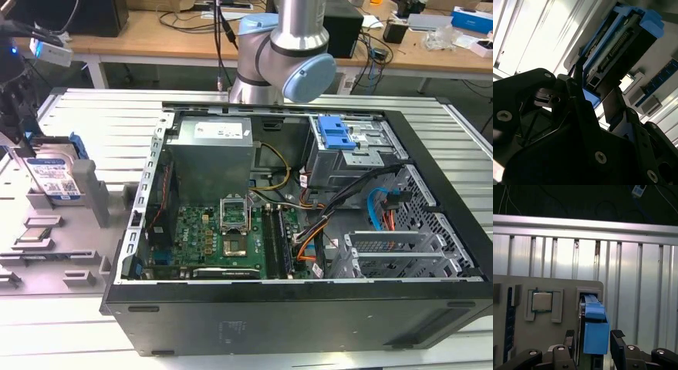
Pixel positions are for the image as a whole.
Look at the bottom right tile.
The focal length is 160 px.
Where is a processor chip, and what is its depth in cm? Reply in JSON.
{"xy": [542, 301], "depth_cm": 27.5}
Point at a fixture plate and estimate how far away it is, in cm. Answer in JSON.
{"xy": [500, 337], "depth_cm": 28.2}
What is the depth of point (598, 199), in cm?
113.2
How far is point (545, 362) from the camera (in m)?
0.100
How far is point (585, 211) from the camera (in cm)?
113.0
